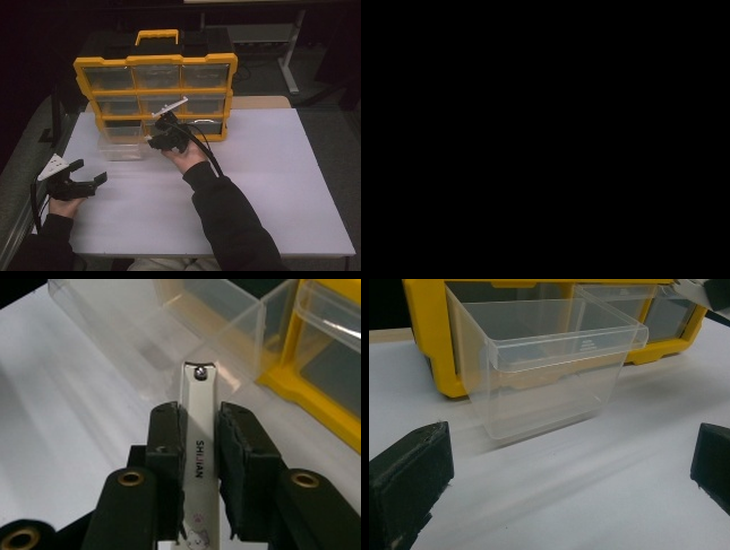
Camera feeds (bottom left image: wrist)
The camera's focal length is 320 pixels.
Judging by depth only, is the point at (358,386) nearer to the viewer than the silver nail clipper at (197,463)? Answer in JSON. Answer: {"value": false}
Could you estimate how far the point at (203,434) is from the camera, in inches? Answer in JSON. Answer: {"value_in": 3.6}
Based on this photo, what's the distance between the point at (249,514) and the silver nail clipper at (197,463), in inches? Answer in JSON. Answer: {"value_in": 0.8}
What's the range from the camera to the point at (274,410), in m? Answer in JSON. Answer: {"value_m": 0.249}
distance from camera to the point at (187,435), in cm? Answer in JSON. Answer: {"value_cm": 9.1}
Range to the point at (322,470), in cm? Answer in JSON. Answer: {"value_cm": 22.3}
